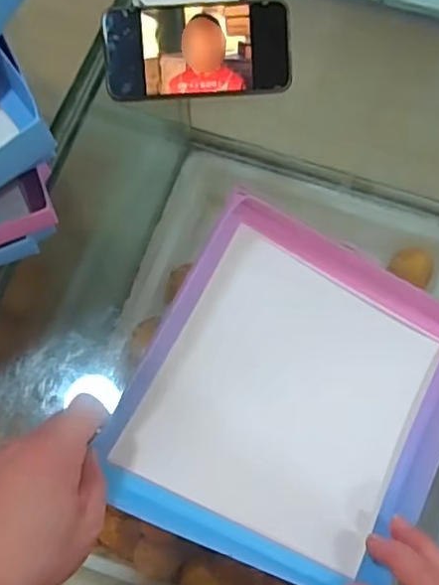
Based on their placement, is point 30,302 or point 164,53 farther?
point 30,302

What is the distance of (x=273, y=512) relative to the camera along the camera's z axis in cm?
40.8

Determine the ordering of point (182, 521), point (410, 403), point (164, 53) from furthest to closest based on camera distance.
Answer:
point (164, 53) → point (410, 403) → point (182, 521)

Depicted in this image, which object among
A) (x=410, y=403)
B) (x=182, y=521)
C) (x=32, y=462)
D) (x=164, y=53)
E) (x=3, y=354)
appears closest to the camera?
(x=32, y=462)

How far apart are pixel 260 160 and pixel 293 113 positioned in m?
0.787

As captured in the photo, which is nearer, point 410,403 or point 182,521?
point 182,521

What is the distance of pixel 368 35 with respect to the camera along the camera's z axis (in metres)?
1.554

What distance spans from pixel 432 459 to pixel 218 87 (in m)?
0.361

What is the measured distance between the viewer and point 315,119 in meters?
1.659

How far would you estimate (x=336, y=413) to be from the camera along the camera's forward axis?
429 millimetres

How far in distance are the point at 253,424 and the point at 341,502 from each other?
0.280 ft

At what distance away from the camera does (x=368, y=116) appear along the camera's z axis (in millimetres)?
1632

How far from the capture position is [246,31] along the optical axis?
0.541 meters

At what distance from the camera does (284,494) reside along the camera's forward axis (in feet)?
1.352

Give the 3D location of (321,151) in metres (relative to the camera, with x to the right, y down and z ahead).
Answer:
(0.281, -0.384, 1.686)

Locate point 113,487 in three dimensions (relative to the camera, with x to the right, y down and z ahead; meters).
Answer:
(-0.074, 0.135, 0.392)

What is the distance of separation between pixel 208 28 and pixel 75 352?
0.411 m

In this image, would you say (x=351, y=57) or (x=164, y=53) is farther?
(x=351, y=57)

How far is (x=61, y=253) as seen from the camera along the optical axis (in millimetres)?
747

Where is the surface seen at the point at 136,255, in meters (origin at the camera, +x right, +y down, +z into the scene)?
(-0.116, -0.049, 0.824)

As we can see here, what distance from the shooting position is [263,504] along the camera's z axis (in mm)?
409

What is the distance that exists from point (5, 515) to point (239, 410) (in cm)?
17.5

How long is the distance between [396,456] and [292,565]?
11.2 cm
